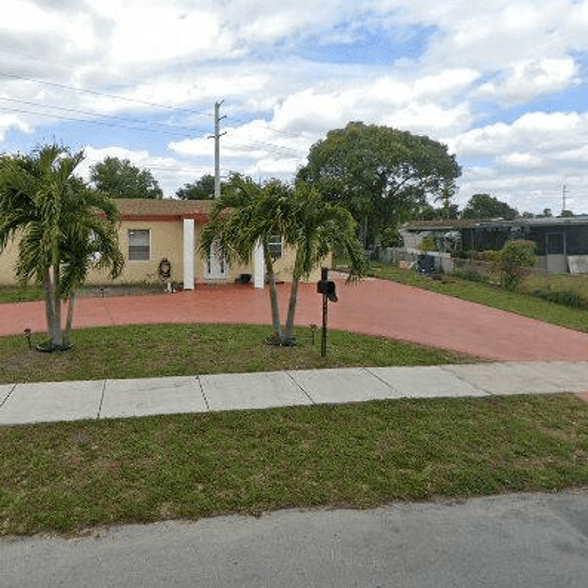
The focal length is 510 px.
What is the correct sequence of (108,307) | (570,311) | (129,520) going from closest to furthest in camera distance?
(129,520) < (108,307) < (570,311)

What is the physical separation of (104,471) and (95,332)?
569 centimetres

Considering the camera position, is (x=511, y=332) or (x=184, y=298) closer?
(x=511, y=332)

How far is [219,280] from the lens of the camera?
1850 cm

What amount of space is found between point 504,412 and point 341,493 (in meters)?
2.91

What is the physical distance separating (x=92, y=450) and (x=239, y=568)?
6.61 feet

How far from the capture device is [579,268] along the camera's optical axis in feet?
93.4

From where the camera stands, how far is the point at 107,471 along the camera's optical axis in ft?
14.1

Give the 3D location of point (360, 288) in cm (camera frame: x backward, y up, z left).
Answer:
(-1884, 30, -230)

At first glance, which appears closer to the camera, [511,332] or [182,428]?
[182,428]

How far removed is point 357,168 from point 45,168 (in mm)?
27233

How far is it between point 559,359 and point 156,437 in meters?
7.32

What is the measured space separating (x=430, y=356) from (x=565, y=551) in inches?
200

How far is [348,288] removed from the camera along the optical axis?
1820 centimetres

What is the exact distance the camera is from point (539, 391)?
7.34 m

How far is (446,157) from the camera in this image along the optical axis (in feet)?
112

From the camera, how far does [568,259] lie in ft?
94.0

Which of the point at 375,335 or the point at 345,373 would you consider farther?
the point at 375,335

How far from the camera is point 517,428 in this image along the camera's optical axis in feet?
19.4

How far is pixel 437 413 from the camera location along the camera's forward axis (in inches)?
240

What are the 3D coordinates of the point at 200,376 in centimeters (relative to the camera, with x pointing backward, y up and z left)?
(-699, -111, 130)

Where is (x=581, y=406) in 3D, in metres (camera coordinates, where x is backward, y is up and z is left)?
(-6.87, -1.30, -3.40)

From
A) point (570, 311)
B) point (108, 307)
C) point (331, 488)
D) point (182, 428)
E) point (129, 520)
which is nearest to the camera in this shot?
point (129, 520)
